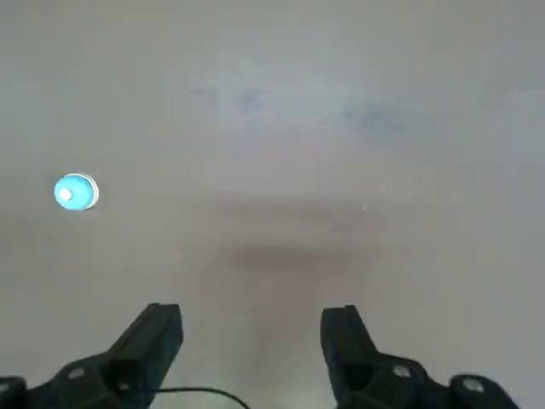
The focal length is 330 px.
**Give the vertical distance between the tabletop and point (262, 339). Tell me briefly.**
It's 0 centimetres up.

